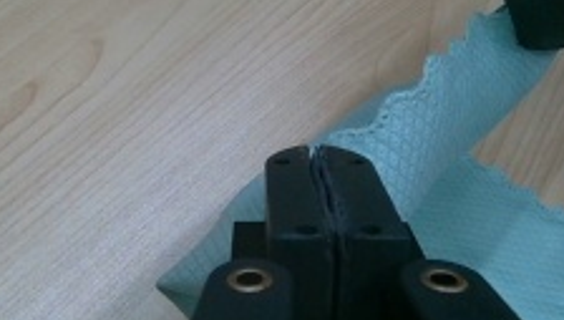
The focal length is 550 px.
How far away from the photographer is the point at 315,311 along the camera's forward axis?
80 mm

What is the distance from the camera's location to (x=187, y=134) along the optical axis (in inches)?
8.22

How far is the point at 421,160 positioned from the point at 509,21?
0.151ft

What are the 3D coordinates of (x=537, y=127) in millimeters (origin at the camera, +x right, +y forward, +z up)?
(108, 235, 14)

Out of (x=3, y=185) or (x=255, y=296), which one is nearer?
(x=255, y=296)

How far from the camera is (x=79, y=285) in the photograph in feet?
0.56

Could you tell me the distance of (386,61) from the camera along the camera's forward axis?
0.24 m

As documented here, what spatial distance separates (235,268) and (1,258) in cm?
13.0

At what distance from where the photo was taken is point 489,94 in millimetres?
155

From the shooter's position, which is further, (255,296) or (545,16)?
(545,16)

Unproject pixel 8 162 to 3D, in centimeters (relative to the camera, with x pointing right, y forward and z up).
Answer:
(-9.8, 19.1, -0.1)

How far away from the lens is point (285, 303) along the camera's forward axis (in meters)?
0.07

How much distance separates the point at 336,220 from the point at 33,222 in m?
0.13

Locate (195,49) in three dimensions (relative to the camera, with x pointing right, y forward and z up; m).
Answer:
(-0.037, 0.233, 0.047)

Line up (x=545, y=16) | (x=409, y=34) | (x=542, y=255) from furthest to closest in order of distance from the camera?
(x=409, y=34)
(x=542, y=255)
(x=545, y=16)

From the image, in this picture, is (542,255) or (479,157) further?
(479,157)

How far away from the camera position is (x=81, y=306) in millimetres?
168

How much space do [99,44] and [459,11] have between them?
17.0 centimetres

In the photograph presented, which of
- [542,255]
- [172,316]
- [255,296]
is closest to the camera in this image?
[255,296]

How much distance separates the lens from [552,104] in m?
0.24

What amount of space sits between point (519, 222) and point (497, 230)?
0.034 ft

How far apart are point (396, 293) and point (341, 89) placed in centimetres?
16.6

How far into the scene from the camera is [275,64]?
234 millimetres
